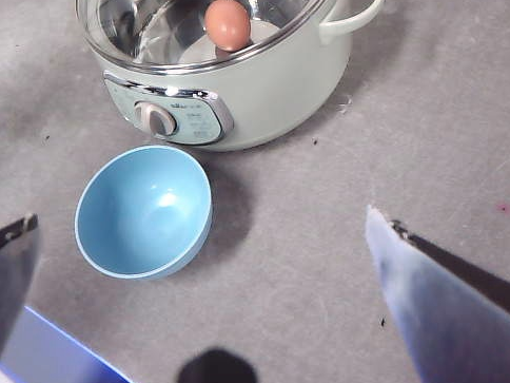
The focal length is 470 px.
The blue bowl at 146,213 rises 53 mm from the work surface.
